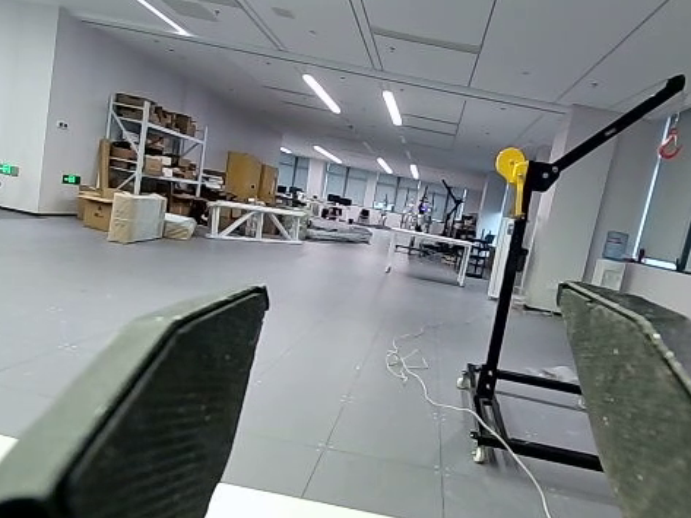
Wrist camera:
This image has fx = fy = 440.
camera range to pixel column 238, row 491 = 43.1 centimeters
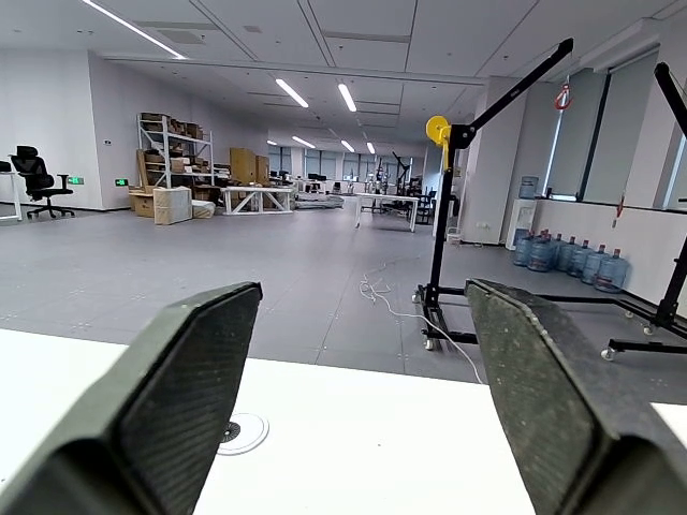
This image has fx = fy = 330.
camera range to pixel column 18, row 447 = 30.3 centimeters
